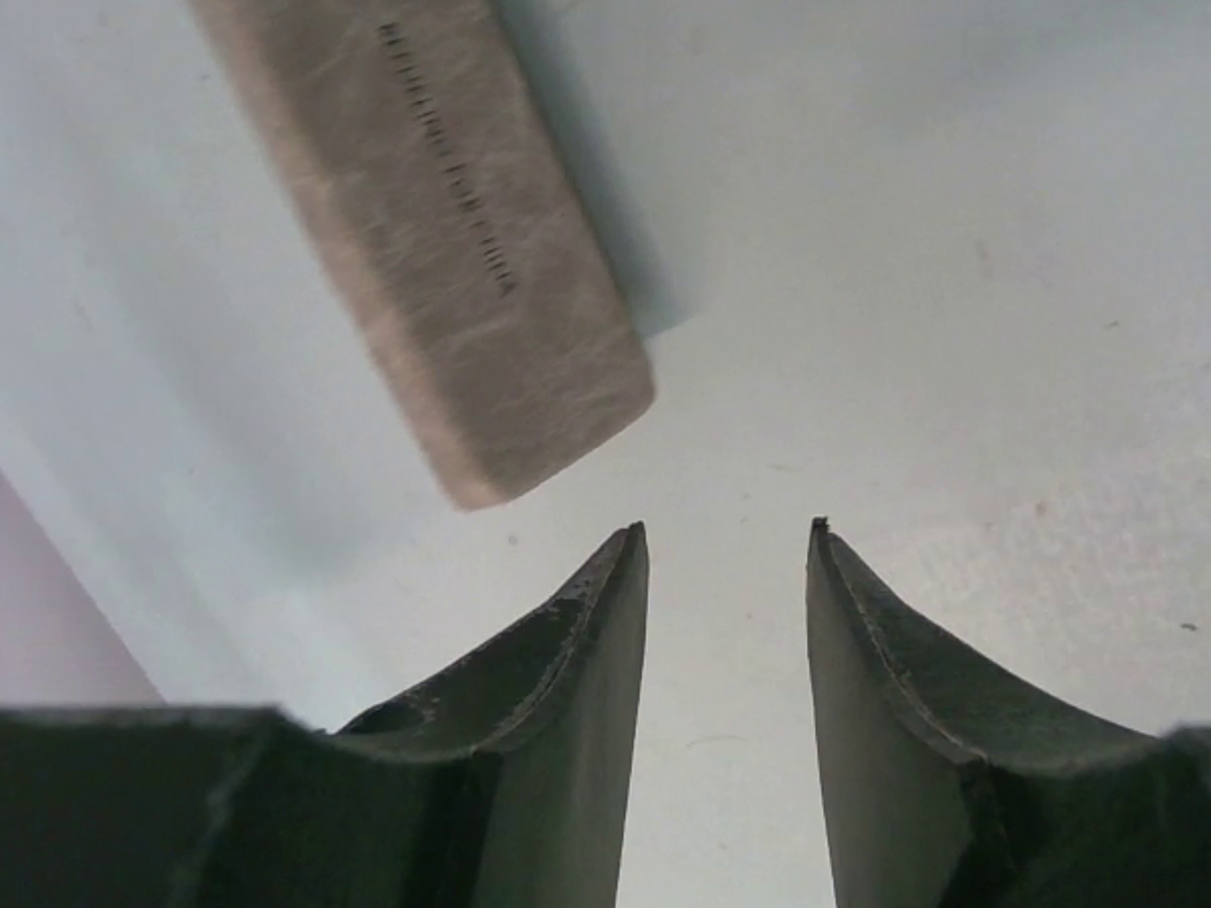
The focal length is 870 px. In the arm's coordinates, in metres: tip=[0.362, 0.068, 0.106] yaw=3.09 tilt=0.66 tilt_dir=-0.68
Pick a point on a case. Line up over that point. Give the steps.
Case: pixel (416, 206)
Going straight down, the gripper lands at: (931, 352)
Error right in the image ≈ -0.102 m
Error up in the image ≈ 0.038 m
Image right, in the arm's axes = (cos(yaw), sin(yaw)) = (cos(3.09), sin(3.09)) = (-0.999, 0.052)
Image up, in the arm's axes = (-sin(yaw), cos(yaw)) = (-0.052, -0.999)
Move = error right · image right + error up · image up = -0.102 · (-0.999, 0.052) + 0.038 · (-0.052, -0.999) = (0.100, -0.043) m
Target = tip + move = (0.362, 0.068) + (0.100, -0.043) = (0.462, 0.025) m
Length of the move = √(0.100² + (-0.043)²) = 0.109 m
Lined up to begin with (within 0.02 m)? 0.109 ≥ 0.02, so no
